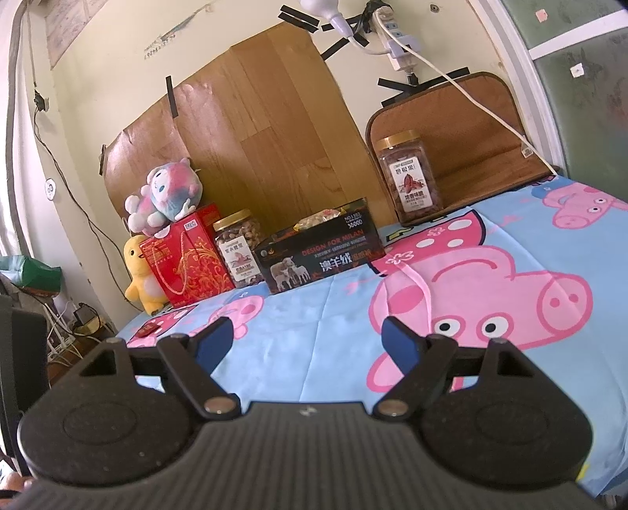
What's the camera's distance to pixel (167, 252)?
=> 62.6 centimeters
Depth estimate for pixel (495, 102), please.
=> 48.1 centimeters
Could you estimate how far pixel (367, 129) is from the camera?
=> 57.7 centimeters
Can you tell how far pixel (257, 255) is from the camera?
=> 46.3 centimeters
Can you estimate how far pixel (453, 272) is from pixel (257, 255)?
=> 29.6 centimeters
